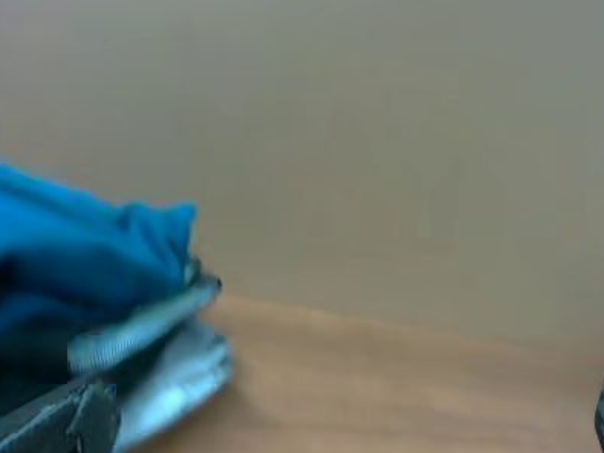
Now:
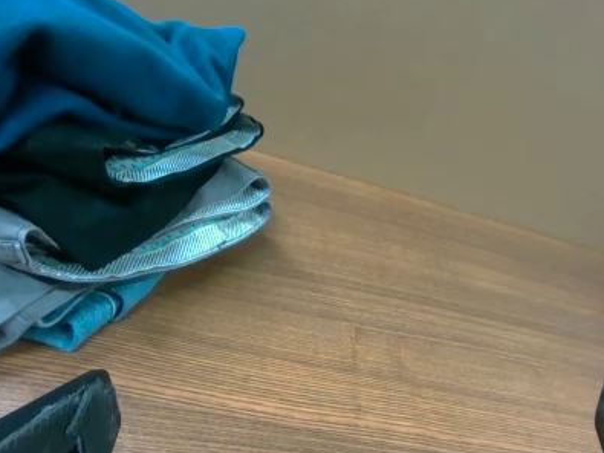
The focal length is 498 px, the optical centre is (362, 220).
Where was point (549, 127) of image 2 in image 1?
[491, 243]
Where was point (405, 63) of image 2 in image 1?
[351, 202]
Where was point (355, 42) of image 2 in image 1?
[303, 189]
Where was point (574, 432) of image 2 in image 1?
out of view
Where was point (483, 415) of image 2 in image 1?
out of view
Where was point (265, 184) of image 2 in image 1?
[223, 338]
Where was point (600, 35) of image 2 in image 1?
[519, 160]
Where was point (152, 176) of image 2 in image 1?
[113, 356]
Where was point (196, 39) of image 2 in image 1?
[151, 221]
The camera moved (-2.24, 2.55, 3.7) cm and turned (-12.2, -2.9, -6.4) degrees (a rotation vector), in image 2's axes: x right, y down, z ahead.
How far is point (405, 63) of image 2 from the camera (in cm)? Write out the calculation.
Match in image 1: (351, 202)
Lens distortion: small
With the camera's turn undone = (351, 202) rotated by (12.2, 2.9, 6.4) degrees = (385, 94)
Parallax in y = 94 - 63 = 31 px
Pixels from centre = 94 - 220 = -126 px
Depth = (focal length * move down - pixels from centre * move ahead) / parallax = (498 * 2.55 - (-126) * 3.7) / 31 = (1269.9 - (-466.2)) / 31 = 1736.1 / 31 = 56.0 cm
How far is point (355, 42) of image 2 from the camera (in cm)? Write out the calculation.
Match in image 1: (303, 189)
Lens distortion: small
With the camera's turn undone = (303, 189) rotated by (12.2, 2.9, 6.4) degrees = (337, 75)
Parallax in y = 75 - 42 = 33 px
Pixels from centre = 75 - 220 = -145 px
Depth = (focal length * move down - pixels from centre * move ahead) / parallax = (498 * 2.55 - (-145) * 3.7) / 33 = (1269.9 - (-536.5)) / 33 = 1806.4 / 33 = 54.7 cm
